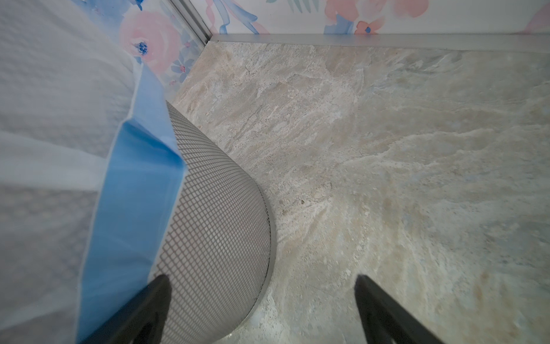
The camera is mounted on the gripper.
camera range to the spot at pixel (341, 162) ... 245 mm
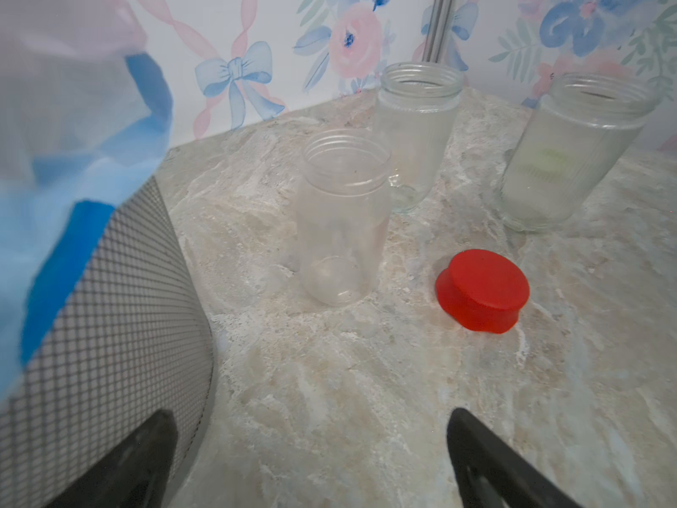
camera range to the spot at pixel (448, 102) ... 268 mm
